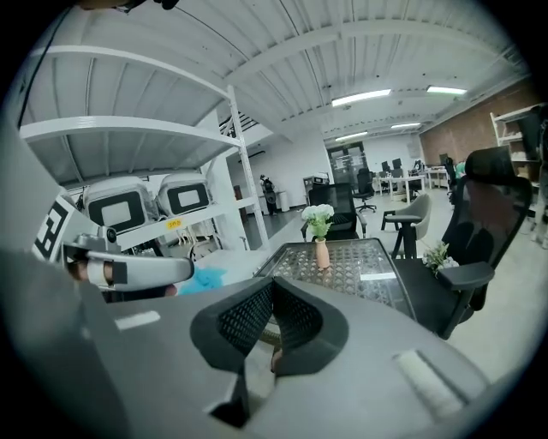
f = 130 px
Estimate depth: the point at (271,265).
Approx. 68.6 centimeters
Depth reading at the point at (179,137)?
Approx. 52.3 centimeters
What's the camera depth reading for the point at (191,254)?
Approx. 108.1 centimeters
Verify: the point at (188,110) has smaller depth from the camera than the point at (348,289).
Nope
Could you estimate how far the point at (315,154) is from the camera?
Approx. 407.9 centimeters
